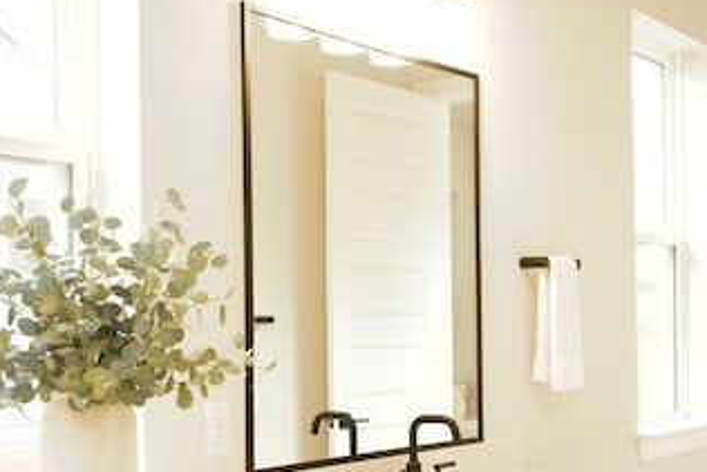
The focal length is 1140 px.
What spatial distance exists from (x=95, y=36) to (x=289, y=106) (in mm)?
449

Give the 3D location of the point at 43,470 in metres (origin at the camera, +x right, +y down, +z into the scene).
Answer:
(-0.45, 0.35, 1.71)

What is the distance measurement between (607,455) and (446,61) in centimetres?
135

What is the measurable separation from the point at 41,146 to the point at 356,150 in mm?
799

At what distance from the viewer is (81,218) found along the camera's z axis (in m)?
1.73

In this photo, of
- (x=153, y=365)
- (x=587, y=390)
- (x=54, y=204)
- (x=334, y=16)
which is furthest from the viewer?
(x=587, y=390)

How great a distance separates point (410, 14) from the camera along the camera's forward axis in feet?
9.37

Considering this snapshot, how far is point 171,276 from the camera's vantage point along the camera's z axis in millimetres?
1778

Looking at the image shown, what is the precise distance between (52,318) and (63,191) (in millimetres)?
551

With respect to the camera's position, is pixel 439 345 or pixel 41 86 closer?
pixel 41 86

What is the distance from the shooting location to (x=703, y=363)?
4.20m

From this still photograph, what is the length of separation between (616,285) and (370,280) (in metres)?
1.20

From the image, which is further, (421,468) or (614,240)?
(614,240)

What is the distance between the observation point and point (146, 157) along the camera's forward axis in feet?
7.10

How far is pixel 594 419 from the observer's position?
135 inches

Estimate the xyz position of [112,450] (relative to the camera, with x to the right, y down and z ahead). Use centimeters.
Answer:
(-36, 32, 172)

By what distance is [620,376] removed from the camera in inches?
140

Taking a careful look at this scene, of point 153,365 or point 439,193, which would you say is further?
point 439,193

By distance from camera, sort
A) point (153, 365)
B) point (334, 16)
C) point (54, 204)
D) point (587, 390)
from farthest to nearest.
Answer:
point (587, 390), point (334, 16), point (54, 204), point (153, 365)

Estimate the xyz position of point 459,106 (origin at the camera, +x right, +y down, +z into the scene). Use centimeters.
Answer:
(28, -34, 298)

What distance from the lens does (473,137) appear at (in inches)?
119

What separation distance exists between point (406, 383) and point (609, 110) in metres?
1.35

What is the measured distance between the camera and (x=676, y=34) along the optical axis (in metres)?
4.10
